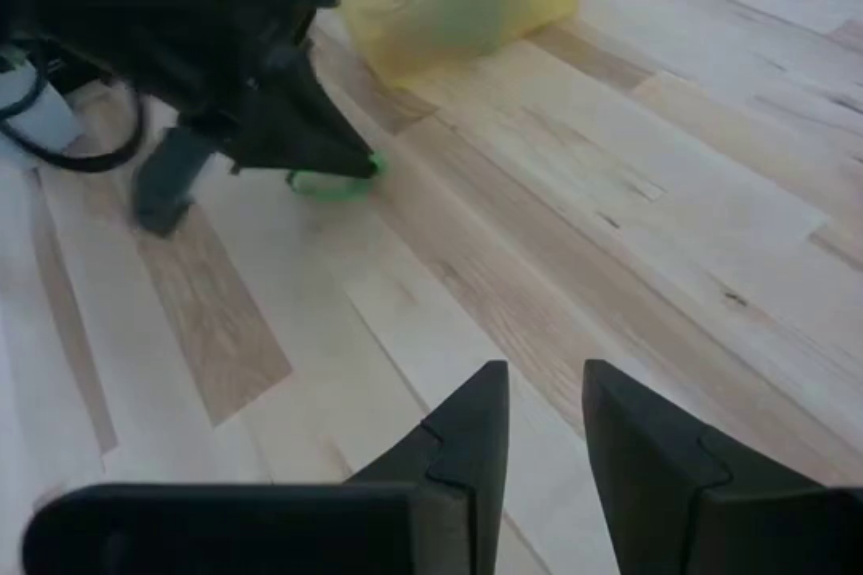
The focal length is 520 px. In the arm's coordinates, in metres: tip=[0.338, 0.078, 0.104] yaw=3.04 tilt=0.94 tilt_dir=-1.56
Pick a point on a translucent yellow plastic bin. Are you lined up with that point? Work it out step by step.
Translucent yellow plastic bin: at (416, 34)
Where the gripper would land if lowered straight down: (569, 499)
Offset right in the picture ≈ -0.082 m
Offset up in the picture ≈ 0.303 m
Picture right, in the arm's axes = (cos(yaw), sin(yaw)) = (cos(3.04), sin(3.04)) = (-0.995, 0.101)
Picture up, in the arm's axes = (-sin(yaw), cos(yaw)) = (-0.101, -0.995)
Move = offset right · picture right + offset up · picture up = -0.082 · (-0.995, 0.101) + 0.303 · (-0.101, -0.995) = (0.051, -0.310) m
Goal = tip + move = (0.338, 0.078) + (0.051, -0.310) = (0.389, -0.232) m
Distance to move = √(0.051² + (-0.310)²) = 0.314 m
Lined up (within 0.02 m)? 0.314 ≥ 0.02, so no
